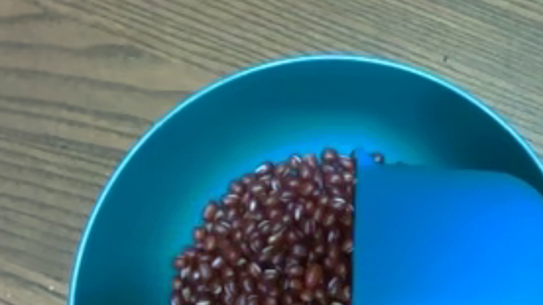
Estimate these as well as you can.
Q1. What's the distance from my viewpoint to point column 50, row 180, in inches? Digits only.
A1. 12.9

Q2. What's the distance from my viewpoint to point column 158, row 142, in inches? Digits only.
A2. 8.8

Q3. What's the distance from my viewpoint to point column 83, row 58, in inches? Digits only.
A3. 13.4

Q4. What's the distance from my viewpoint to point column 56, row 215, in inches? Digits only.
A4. 12.8

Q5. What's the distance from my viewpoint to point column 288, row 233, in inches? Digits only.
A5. 9.9

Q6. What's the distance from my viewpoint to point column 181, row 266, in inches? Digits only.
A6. 10.3

